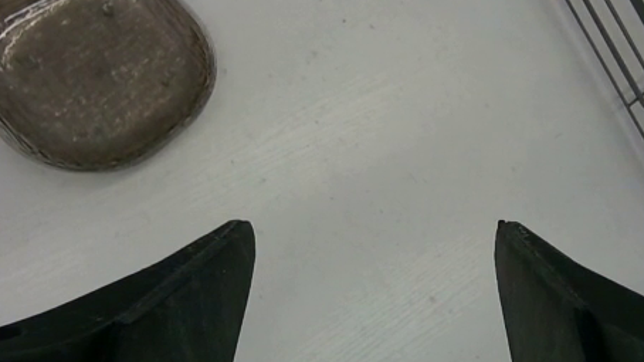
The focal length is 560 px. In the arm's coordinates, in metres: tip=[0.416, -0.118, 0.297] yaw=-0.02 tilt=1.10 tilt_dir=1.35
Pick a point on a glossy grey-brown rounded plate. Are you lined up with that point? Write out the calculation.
Glossy grey-brown rounded plate: pixel (82, 58)
Going straight down, the gripper lands at: (245, 259)
Offset right in the picture ≈ -0.118 m
Offset up in the picture ≈ 0.135 m
Picture right, in the arm's axes = (cos(yaw), sin(yaw)) = (cos(-0.02), sin(-0.02)) = (1.000, -0.020)
Picture up, in the arm's axes = (-sin(yaw), cos(yaw)) = (0.020, 1.000)
Move = offset right × picture right + offset up × picture up = -0.118 × (1.000, -0.020) + 0.135 × (0.020, 1.000) = (-0.115, 0.137) m
Target = tip + move = (0.416, -0.118) + (-0.115, 0.137) = (0.301, 0.019) m
Distance to move = √((-0.115)² + 0.137²) = 0.179 m
Lined up (within 0.02 m)? 0.179 ≥ 0.02, so no
